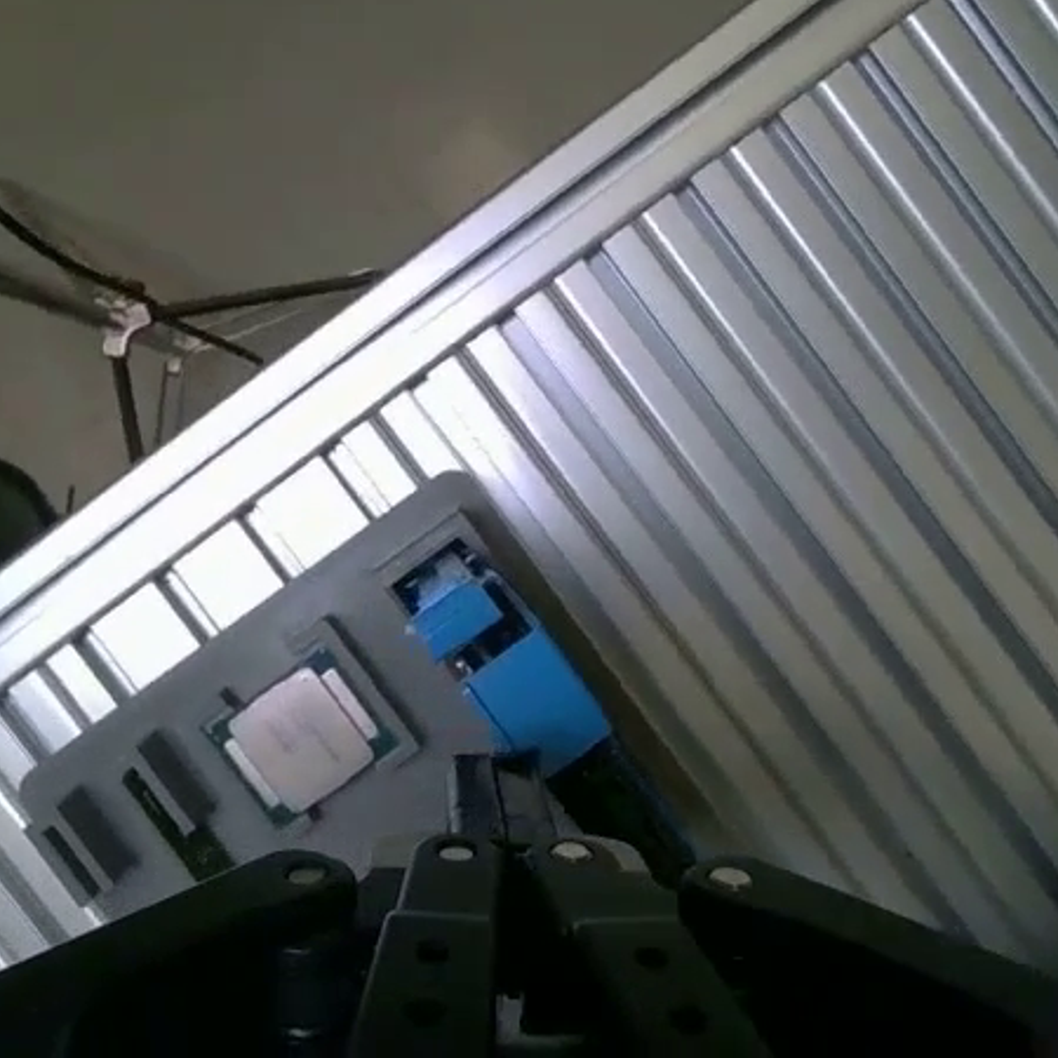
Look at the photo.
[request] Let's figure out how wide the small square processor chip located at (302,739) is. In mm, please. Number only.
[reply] 49
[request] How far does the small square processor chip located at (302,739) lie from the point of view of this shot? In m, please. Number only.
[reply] 0.327
